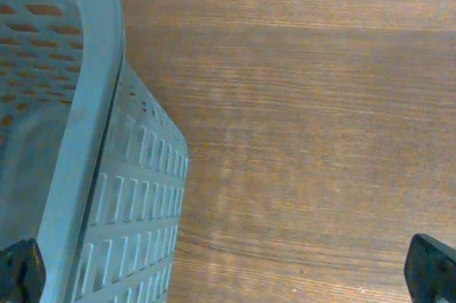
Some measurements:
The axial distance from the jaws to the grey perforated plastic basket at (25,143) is 326mm.
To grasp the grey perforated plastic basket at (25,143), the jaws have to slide left.
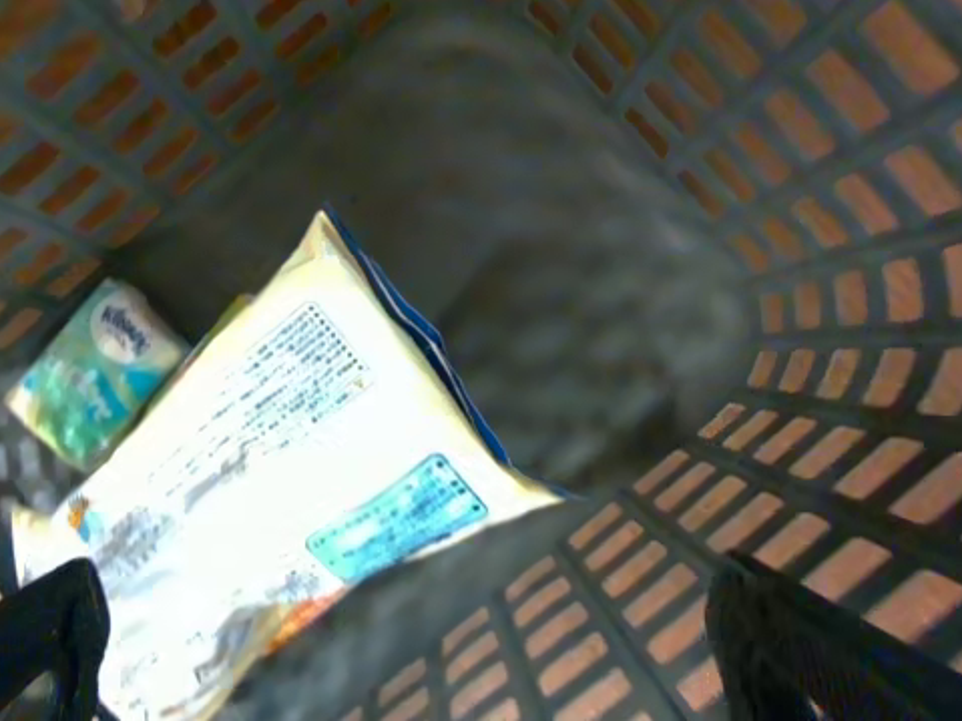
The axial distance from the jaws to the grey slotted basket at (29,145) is 154mm.
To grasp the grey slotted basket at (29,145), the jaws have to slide left.
